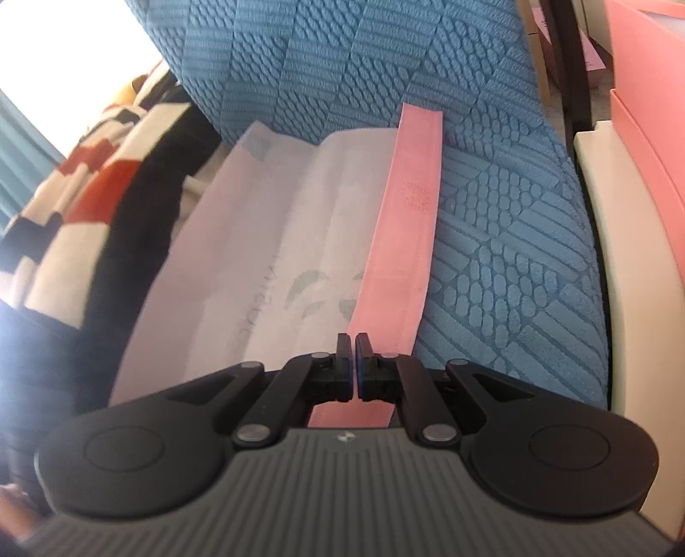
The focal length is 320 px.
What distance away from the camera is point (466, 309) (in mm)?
180

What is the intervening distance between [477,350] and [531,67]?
206mm

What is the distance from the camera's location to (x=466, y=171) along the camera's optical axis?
237 millimetres

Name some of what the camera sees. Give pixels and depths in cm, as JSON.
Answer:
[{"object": "blanket", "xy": [86, 193], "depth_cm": 28.4}, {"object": "blue cushion", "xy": [505, 240], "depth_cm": 19.0}, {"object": "strap", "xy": [411, 206], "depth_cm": 18.7}, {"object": "bag", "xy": [266, 223], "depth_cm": 28.0}]

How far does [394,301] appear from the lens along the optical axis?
164 mm

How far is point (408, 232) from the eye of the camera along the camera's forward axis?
7.08 inches

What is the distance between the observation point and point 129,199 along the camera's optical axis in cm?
28.3

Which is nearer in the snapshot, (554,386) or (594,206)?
(554,386)

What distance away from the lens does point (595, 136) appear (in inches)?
7.47

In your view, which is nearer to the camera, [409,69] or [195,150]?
[409,69]

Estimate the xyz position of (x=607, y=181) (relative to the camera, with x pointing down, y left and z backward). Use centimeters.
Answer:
(-6.6, -19.3, -17.3)

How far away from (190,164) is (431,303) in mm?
319

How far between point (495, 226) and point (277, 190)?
0.650 ft

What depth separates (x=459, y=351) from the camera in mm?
169

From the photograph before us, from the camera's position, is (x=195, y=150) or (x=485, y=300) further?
(x=195, y=150)

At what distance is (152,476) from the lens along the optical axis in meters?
0.04

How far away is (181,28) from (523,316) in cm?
38.8

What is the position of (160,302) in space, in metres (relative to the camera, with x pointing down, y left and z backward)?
(0.025, 0.143, -0.212)
